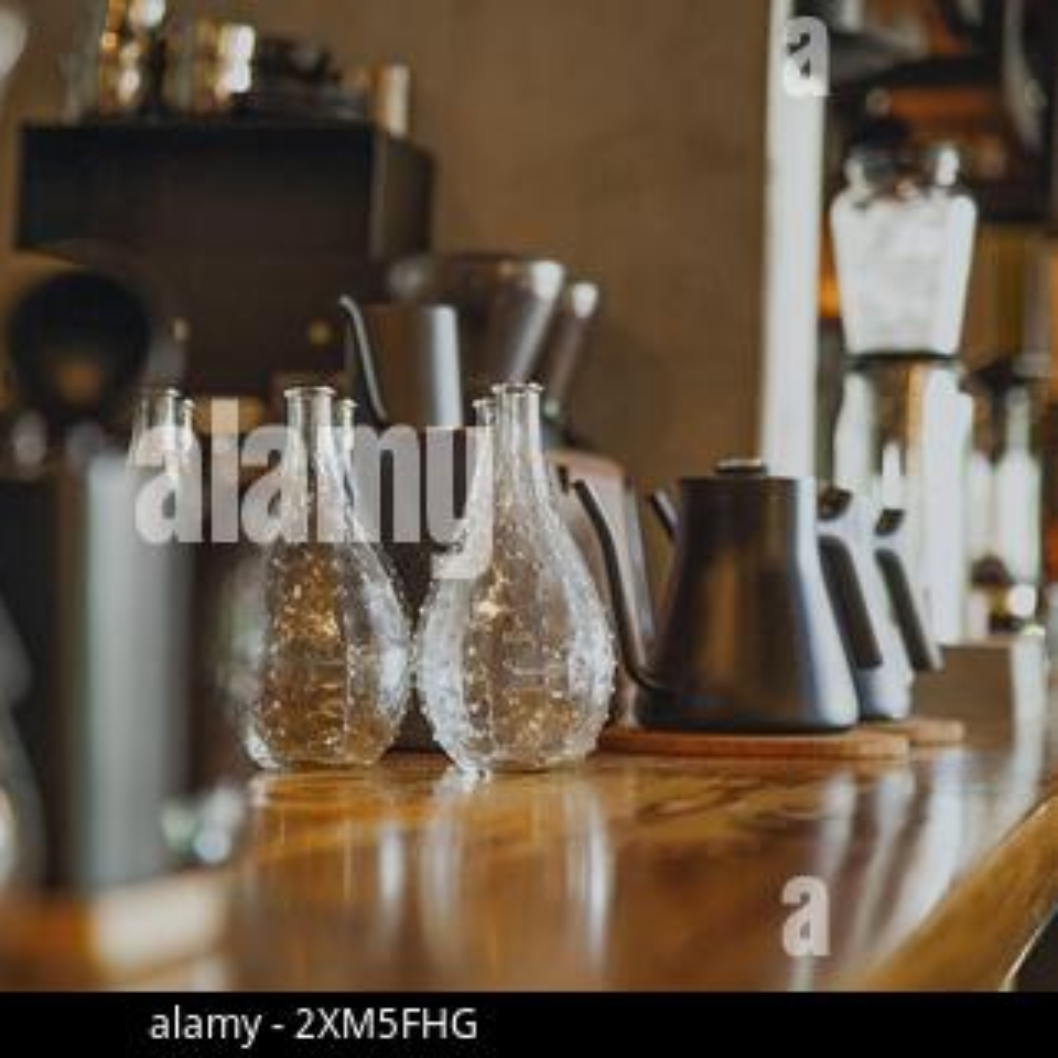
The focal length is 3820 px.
From this vantage point, how far off is the kettle handle at pixel (848, 586)? Measure in m.
2.39 m
If I'm looking through this camera, how far away is the kettle spout at pixel (619, 590)? Measure in m.
2.27 m
How wide is the clear glass carafe at pixel (514, 613), for grasping purposes? Measure in m.
0.09 m
How long is the wooden serving board at pixel (758, 745) in reality? Measure in m.
0.18 m
How long is the clear glass carafe at pixel (514, 613) at its longest point? Measure in m.
0.20 m
